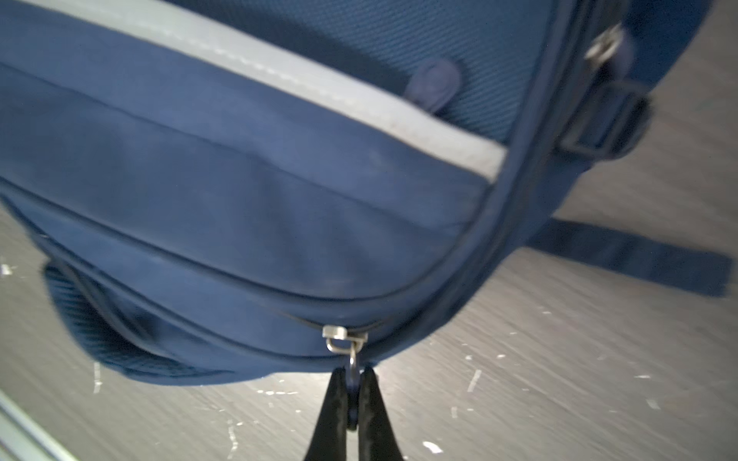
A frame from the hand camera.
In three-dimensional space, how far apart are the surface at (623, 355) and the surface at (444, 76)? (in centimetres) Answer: 21.3 cm.
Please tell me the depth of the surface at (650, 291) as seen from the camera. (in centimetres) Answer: 16.4 cm.
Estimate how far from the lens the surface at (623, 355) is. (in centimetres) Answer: 16.8 cm.
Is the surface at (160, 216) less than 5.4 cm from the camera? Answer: No.
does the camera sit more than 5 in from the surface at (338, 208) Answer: No.
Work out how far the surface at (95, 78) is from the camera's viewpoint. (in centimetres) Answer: 8.5 cm.
